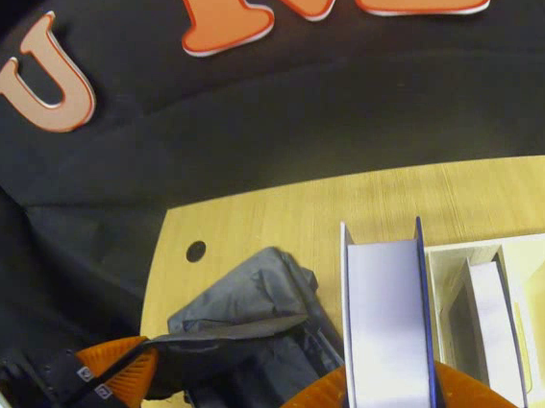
Question: What depth would a depth sensor at the camera report for point x=453, y=170 in centimeters? Roughly is fine.
Answer: approximately 54 centimeters

Question: Does point x=271, y=37 or point x=426, y=119 sit farther from the camera?
Answer: point x=426, y=119

Question: What's the as-the-crow-flies distance from point x=453, y=170 to point x=479, y=270 in centimeters? Roughly is fine.
Answer: approximately 40 centimeters

Question: Determine the distance from point x=499, y=202 to point x=383, y=386. Use centimeters. Roughly is fine.
Answer: approximately 53 centimeters

Question: Estimate the true distance between point x=412, y=17 and point x=271, y=37. Use centimeters. Roughly is fine.
Answer: approximately 17 centimeters

